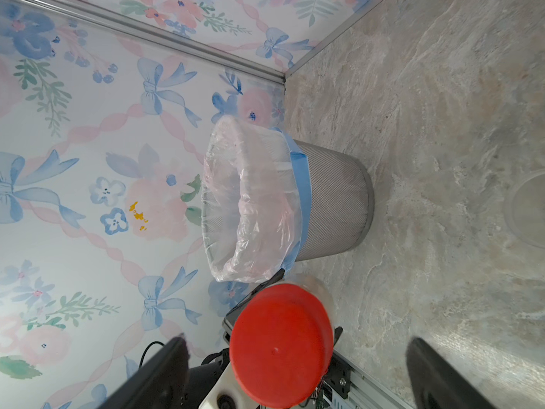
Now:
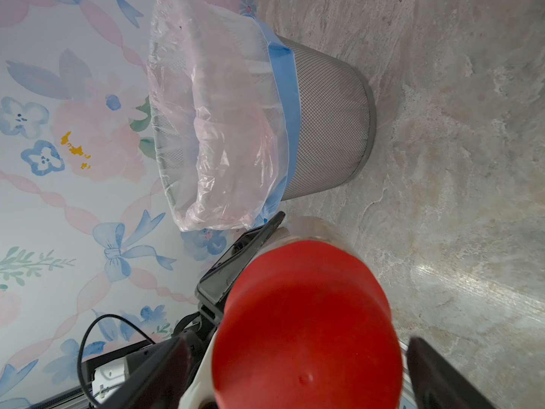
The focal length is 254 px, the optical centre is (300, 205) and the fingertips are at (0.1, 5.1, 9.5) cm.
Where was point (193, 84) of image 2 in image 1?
[240, 178]
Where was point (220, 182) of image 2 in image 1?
[252, 243]
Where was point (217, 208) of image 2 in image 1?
[247, 263]
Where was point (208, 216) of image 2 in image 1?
[240, 268]
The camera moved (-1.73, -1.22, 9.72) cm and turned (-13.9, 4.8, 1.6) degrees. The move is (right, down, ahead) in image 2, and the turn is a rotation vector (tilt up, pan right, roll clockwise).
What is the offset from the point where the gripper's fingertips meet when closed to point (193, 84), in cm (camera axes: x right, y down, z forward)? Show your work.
Same point in image 1: (240, 178)
Lens distortion: small, but non-square pixels can throw off triangulation
Estimated depth ~ 21.9 cm
Right of the camera ~ -9.2 cm
Down from the camera ~ -9.8 cm
Offset = (right, down, depth) - fingertips = (-9.2, -9.8, 21.9) - (0.1, 5.1, 9.5) = (-9.3, -14.9, 12.4) cm
Is that point where the fingertips would close? no
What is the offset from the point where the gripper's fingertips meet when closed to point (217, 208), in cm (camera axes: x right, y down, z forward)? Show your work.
Same point in image 1: (247, 263)
Lens distortion: small
Corrected for the turn = (247, 263) rotated by (13.9, -4.8, -1.6) degrees = (227, 203)
Disparity in x = 227 - 217 = 10 px
Pixels from centre = 227 - 300 = -73 px
Depth = (focal length * move right - pixels from centre * move ahead) / disparity = (254 * (-1.73) - (-73) * 9.72) / 10 = (-439.42 - (-709.56)) / 10 = 270.14 / 10 = 27.0 cm
Right of the camera = (x - centre x) * depth / focal length = (217 - 300) * 27.0 / 254 = -8.8 cm
Down from the camera = (y - centre y) * depth / focal length = (208 - 205) * 27.0 / 254 = 0.3 cm
Offset = (right, down, depth) - fingertips = (-8.8, 0.3, 27.0) - (0.1, 5.1, 9.5) = (-8.9, -4.8, 17.5) cm
Is that point where the fingertips would close? no
